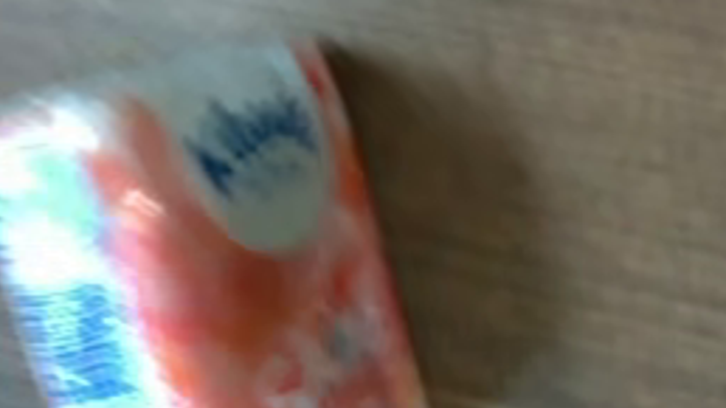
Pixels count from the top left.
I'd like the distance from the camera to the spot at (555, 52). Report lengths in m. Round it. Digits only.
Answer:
0.13
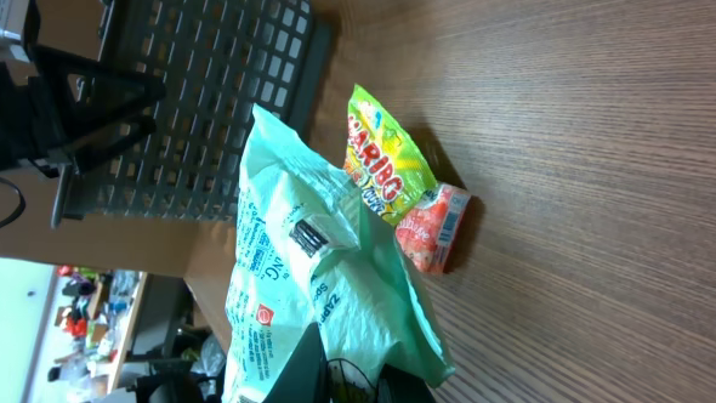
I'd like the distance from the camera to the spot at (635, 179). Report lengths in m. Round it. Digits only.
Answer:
0.24
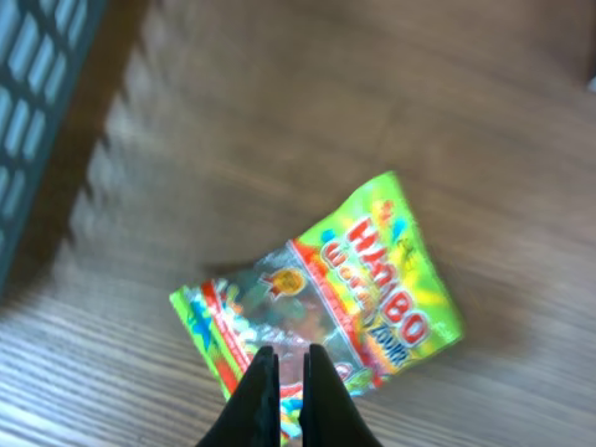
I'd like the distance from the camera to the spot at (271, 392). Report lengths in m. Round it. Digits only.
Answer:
0.07
